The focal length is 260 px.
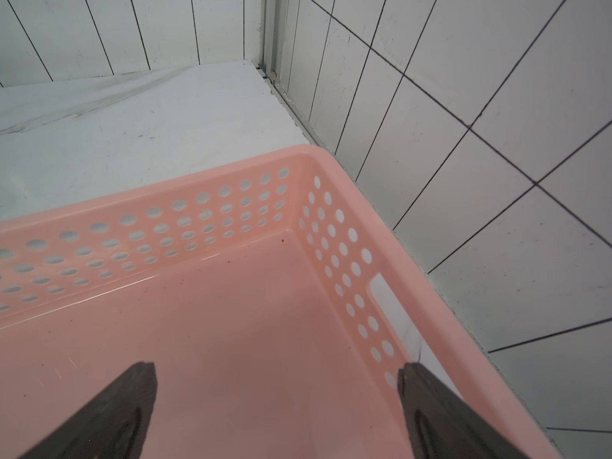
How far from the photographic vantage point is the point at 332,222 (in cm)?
17.9

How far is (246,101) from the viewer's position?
1.141 feet

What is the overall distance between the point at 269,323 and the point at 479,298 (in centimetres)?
19.6

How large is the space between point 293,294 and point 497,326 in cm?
18.7

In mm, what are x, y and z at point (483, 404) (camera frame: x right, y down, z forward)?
(72, 67, 113)

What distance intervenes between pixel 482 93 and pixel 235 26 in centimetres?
35.9

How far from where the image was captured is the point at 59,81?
30.9 cm

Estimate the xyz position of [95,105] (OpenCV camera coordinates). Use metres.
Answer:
(-0.260, -0.142, 0.292)

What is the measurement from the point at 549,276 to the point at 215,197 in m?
0.245

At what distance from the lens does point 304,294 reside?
21.0 centimetres

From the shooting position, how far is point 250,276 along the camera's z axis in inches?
8.24

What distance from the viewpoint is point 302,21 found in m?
0.359

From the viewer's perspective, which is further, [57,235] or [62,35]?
[62,35]

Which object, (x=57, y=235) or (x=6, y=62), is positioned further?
(x=6, y=62)

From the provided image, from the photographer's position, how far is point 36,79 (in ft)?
1.007

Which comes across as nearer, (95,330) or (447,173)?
(95,330)

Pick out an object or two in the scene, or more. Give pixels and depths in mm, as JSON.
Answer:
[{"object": "pink basket", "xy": [199, 222], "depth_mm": 174}]

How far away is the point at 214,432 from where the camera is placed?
150 mm
